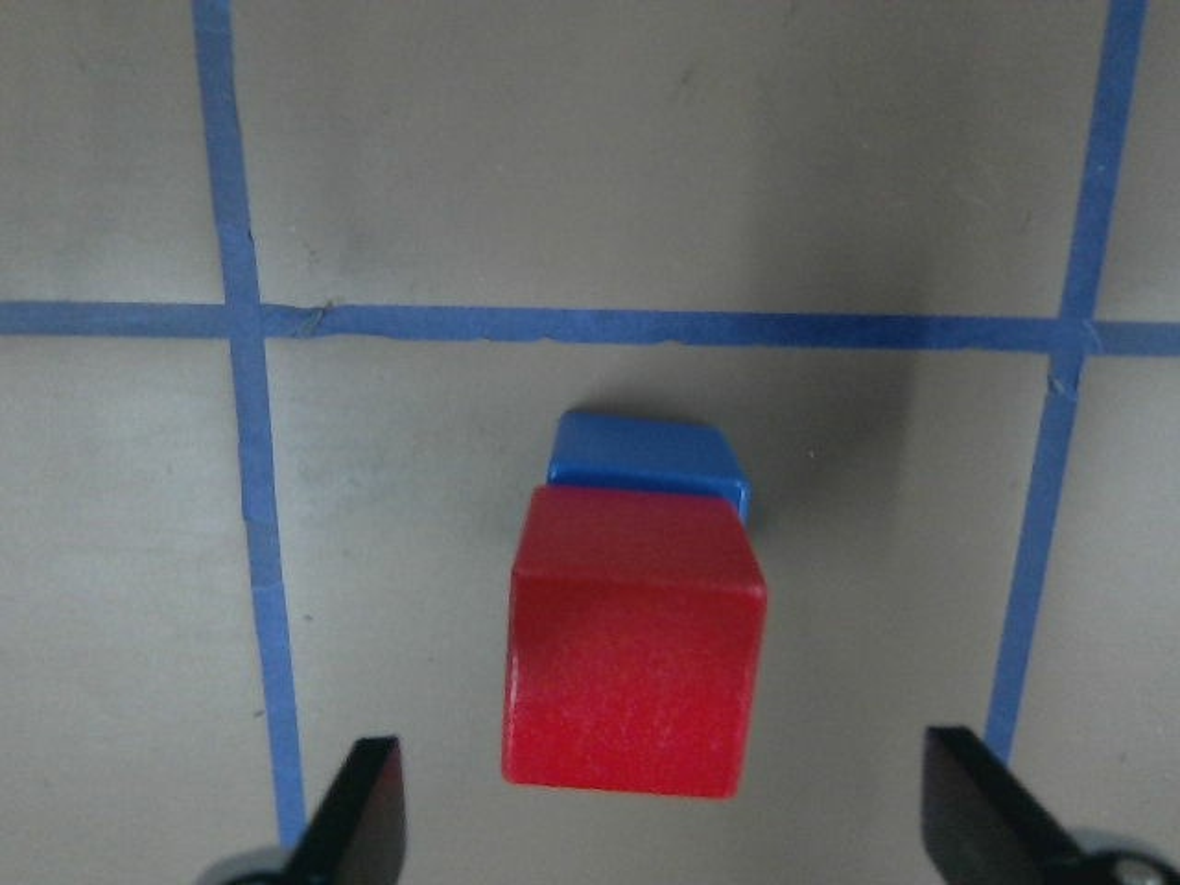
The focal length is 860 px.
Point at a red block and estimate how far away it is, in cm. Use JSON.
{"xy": [637, 616], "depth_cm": 16.7}
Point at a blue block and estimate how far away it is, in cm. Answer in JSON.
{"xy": [600, 450], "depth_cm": 22.2}
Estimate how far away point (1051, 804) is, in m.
0.292
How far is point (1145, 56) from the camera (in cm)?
22.4
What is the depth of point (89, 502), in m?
0.263
